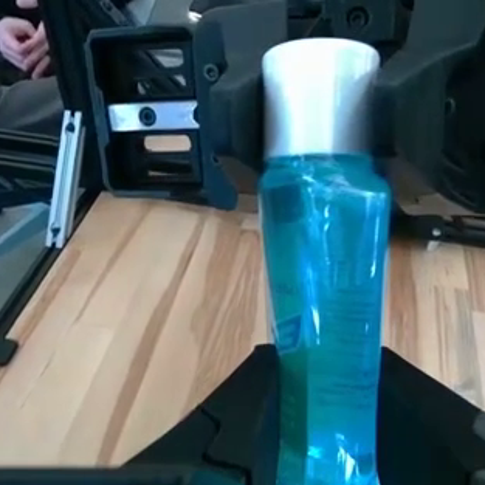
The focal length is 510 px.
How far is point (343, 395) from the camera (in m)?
0.090
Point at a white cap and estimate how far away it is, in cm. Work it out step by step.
Pixel: (318, 70)
Edge pixels: (319, 38), (324, 151)
Span in the image = √((324 - 319)² + (151 - 38)²) = 113 px
True span ≈ 2.0 cm
Distance = focal length × true span / span in the image = 510 × 2.0 / 113 = 9.0 cm
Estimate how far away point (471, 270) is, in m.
0.571
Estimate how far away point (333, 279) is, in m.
0.088
